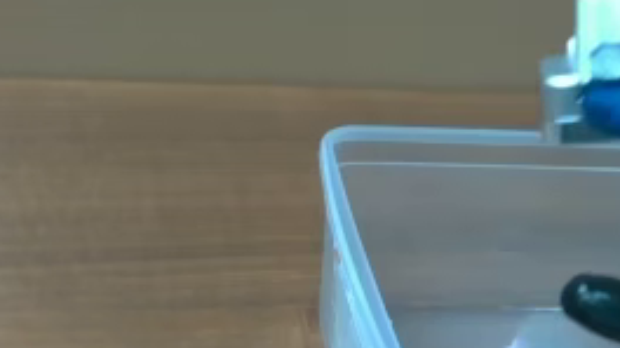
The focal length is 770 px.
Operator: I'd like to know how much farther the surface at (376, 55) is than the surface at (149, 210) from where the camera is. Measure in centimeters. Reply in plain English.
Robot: It's 18.2 centimetres farther away.
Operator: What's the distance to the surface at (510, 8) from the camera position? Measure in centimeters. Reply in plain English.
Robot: Close to 62.5 centimetres.
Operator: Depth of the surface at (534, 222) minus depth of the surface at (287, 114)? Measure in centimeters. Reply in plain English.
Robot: Estimated -20.9 centimetres.
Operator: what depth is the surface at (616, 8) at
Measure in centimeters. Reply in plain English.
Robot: Maybe 25.0 centimetres.
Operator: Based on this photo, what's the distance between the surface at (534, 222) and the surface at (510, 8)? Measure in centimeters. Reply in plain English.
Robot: Around 30.2 centimetres.
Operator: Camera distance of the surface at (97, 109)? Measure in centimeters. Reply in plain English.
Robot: 55.3 centimetres, roughly.
